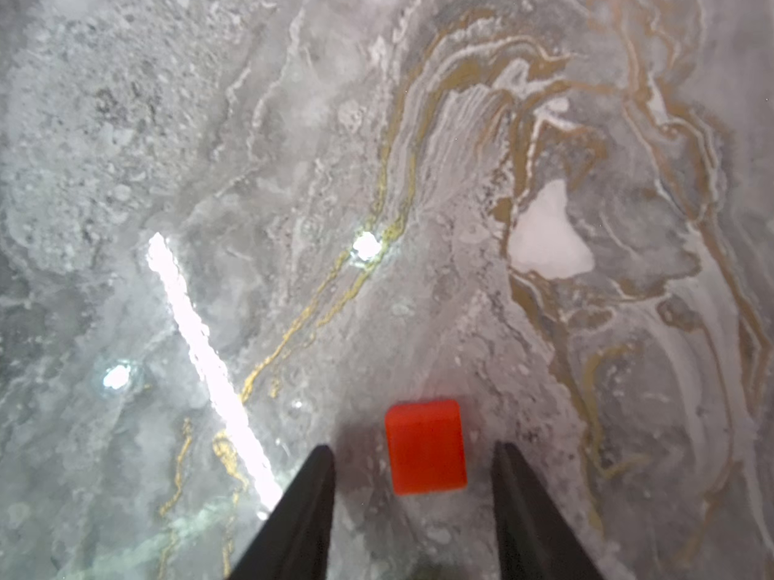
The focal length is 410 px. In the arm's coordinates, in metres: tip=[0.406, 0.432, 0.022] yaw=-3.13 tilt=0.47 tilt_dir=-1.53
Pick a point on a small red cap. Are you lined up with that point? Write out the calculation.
Small red cap: pixel (426, 445)
Where the gripper would land: (412, 469)
Gap right in the image ≈ 0.003 m
Gap up in the image ≈ 0.007 m
Image right, in the arm's axes = (cos(yaw), sin(yaw)) = (cos(-3.13), sin(-3.13)) = (-1.000, -0.012)
Image up, in the arm's axes = (-sin(yaw), cos(yaw)) = (0.012, -1.000)
Move = gap right × image right + gap up × image up = 0.003 × (-1.000, -0.012) + 0.007 × (0.012, -1.000) = (-0.003, -0.007) m
Goal = tip + move = (0.406, 0.432) + (-0.003, -0.007) = (0.403, 0.425) m
Distance to move = √((-0.003)² + (-0.007)²) = 0.008 m
Lined up (within 0.02 m)? 0.008 < 0.02, so yes
